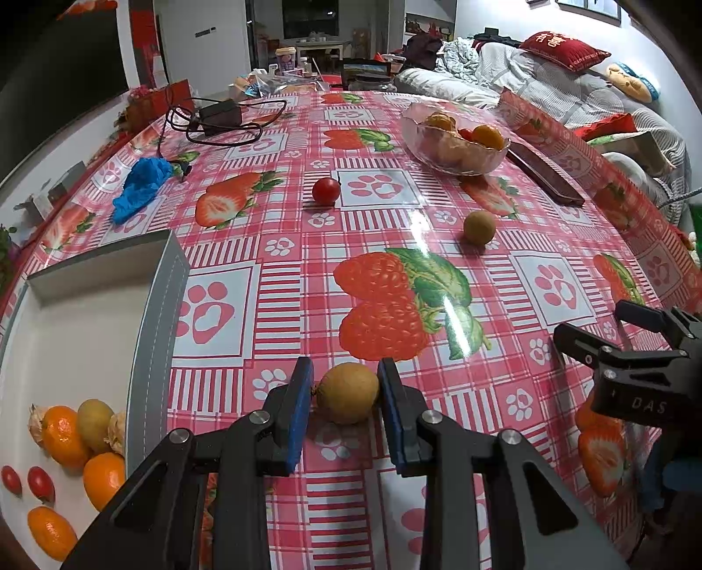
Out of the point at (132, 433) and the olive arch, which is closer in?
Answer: No olive arch in view.
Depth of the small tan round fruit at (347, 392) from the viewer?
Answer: 10.0 cm.
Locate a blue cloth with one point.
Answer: (140, 186)
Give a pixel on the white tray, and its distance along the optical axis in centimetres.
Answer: (153, 333), 11.0 cm
